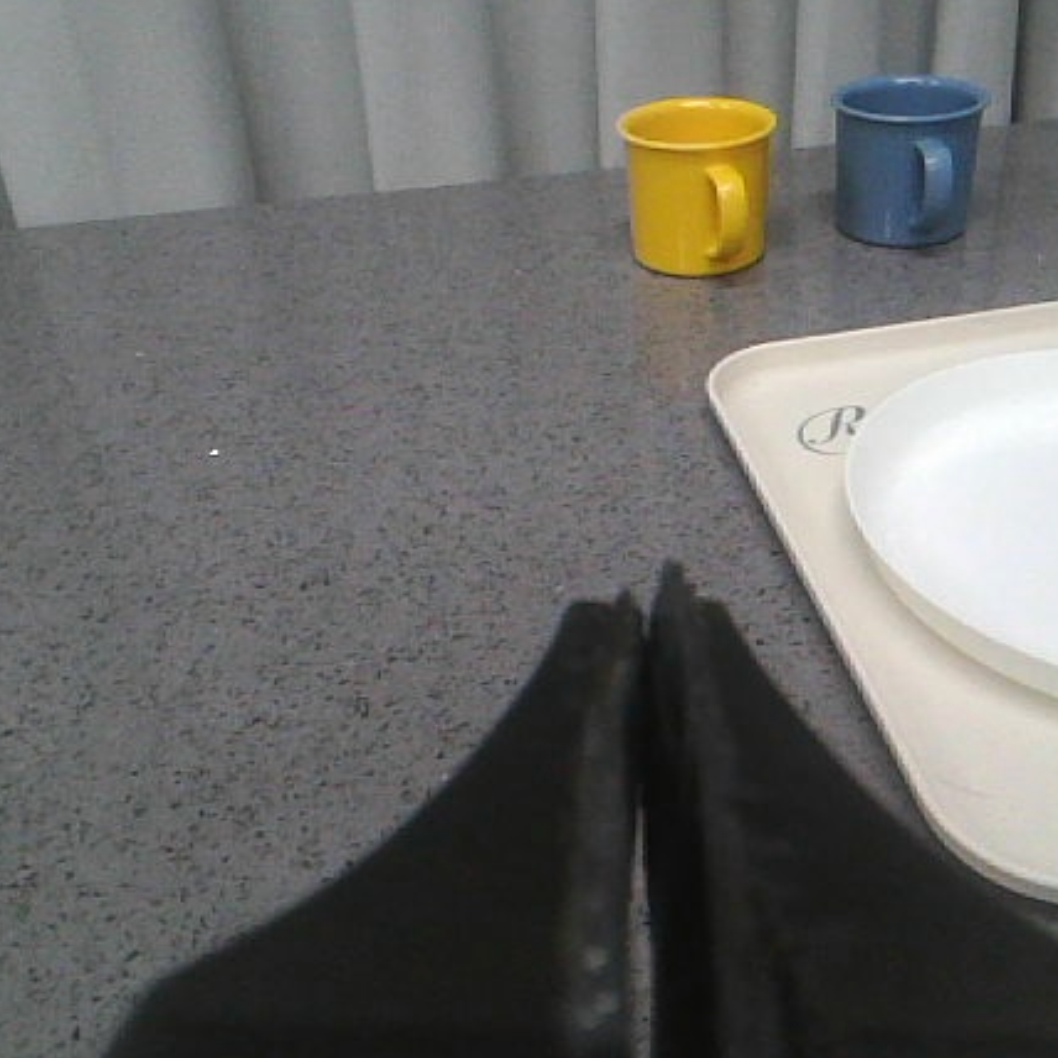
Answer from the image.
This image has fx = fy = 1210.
### Which border of the frame, left or right, lies nearest the yellow mug?
[A] left [B] right
B

### Suppose a robot must pull the yellow mug, not push it, so it ends up further off-centre in the image. Which side of the yellow mug should the gripper hold, right or left?
[A] left [B] right
B

